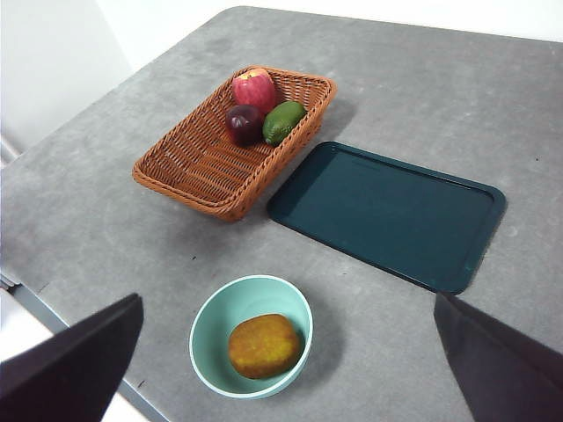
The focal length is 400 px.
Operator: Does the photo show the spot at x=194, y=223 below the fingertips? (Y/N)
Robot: N
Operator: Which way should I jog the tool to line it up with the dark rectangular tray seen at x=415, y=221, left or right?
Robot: right
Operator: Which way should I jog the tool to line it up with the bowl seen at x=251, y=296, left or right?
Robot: left
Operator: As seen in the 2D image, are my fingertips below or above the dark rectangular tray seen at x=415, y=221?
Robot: below
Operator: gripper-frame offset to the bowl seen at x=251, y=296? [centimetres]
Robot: 4.1 centimetres left / 17.0 centimetres down / 26.0 centimetres forward
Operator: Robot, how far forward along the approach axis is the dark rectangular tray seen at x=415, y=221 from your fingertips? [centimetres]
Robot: 33.8 centimetres
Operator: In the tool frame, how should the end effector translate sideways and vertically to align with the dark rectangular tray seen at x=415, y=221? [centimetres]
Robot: 15.3 centimetres right / 11.5 centimetres down
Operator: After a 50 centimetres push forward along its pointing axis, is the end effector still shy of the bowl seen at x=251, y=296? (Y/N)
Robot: N
